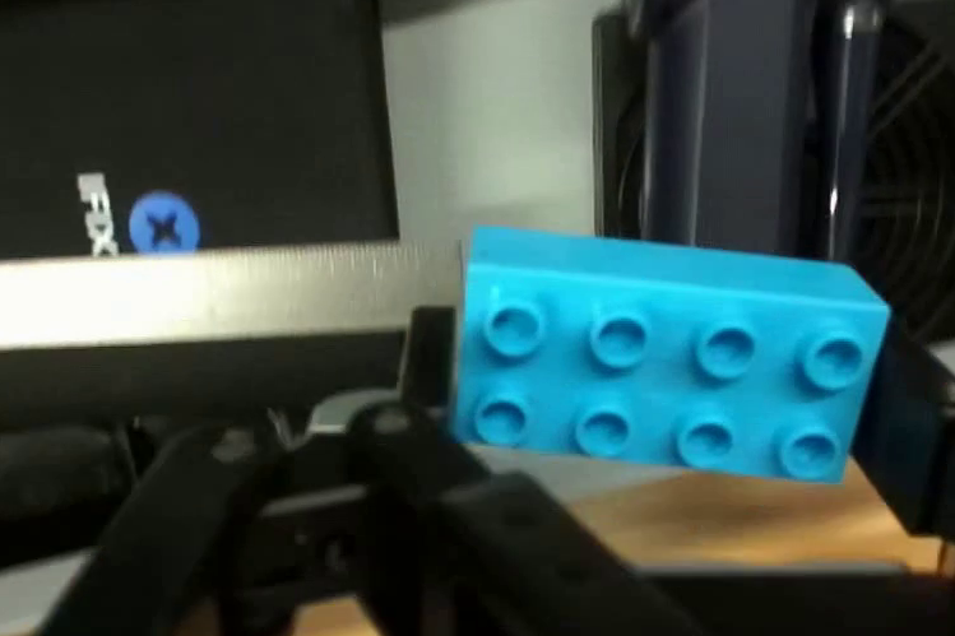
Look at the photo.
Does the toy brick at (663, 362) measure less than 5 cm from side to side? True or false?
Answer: True.
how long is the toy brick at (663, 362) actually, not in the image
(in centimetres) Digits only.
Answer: 6.5
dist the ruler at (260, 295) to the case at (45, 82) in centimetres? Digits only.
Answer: 8.6
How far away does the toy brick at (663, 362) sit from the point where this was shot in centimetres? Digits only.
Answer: 14.5
